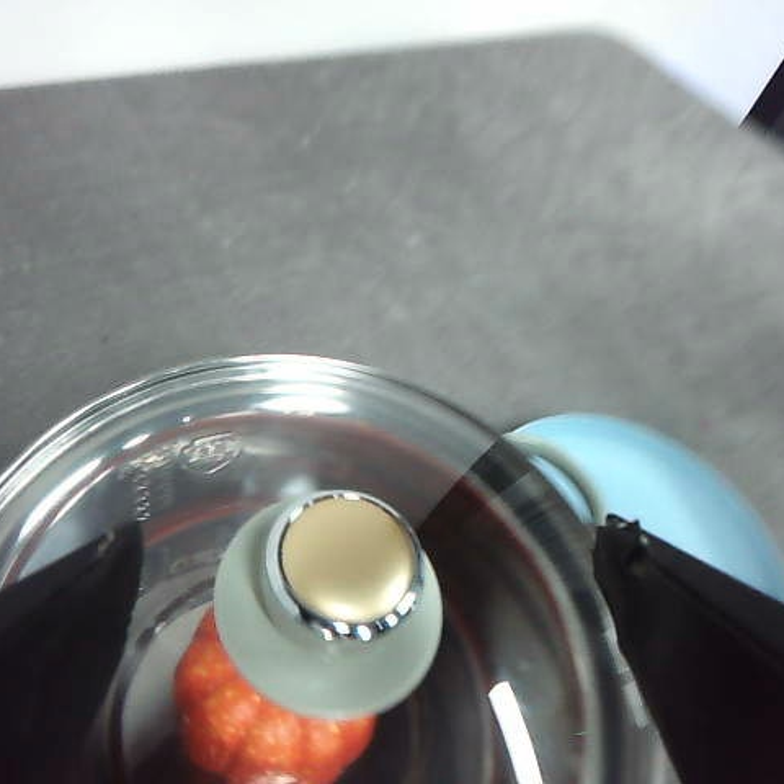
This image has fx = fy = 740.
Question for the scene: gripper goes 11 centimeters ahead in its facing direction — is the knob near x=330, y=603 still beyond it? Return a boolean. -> false
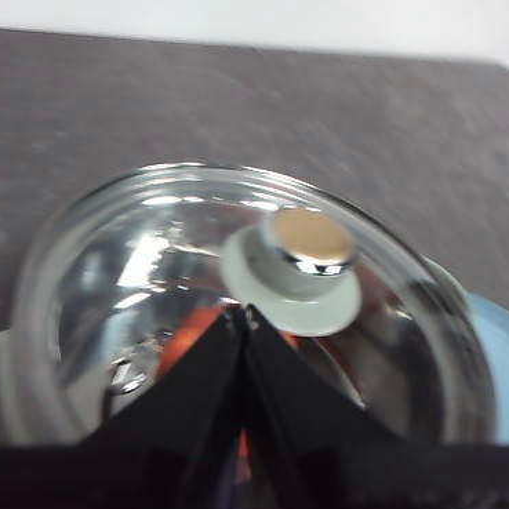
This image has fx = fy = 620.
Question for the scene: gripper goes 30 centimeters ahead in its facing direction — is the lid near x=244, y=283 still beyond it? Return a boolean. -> false
